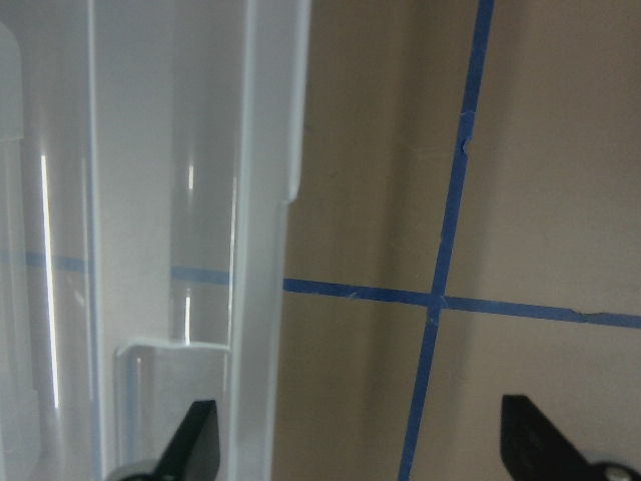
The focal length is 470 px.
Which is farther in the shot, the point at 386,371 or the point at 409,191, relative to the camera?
the point at 386,371

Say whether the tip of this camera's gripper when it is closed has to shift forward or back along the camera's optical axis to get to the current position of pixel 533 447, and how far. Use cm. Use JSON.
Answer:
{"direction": "back", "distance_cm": 3.7}

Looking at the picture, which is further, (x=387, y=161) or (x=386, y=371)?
(x=386, y=371)

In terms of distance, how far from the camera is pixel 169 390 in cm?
35.3

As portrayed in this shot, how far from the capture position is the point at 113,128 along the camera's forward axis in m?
0.32

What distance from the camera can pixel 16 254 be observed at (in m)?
0.33

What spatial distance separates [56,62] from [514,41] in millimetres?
301

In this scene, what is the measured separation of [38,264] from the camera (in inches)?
13.25

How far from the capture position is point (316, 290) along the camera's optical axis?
0.34 meters

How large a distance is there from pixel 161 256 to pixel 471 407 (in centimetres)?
26.5

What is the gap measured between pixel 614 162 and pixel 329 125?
20.1 cm

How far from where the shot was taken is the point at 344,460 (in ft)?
1.25

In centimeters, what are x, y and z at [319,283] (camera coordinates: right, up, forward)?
(-0.2, -3.1, 34.3)

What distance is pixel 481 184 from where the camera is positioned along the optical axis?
0.33 m

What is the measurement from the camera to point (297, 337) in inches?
13.91

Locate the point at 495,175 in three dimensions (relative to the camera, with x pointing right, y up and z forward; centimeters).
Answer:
(12.1, 4.5, 32.6)

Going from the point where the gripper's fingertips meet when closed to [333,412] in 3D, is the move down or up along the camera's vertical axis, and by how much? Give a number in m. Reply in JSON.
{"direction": "down", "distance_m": 0.078}

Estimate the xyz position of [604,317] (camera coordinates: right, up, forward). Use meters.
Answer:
(0.213, -0.058, 0.351)

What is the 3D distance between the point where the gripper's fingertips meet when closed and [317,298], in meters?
0.19

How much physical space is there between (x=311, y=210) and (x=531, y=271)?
16.7 cm

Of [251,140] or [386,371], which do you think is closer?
[251,140]

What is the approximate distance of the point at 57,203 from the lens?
32.7cm

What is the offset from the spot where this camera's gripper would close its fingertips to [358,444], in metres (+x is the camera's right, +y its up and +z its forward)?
(0.017, -0.107, 0.216)

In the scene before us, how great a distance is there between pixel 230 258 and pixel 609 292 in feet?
0.92

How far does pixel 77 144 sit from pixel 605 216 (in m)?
0.37
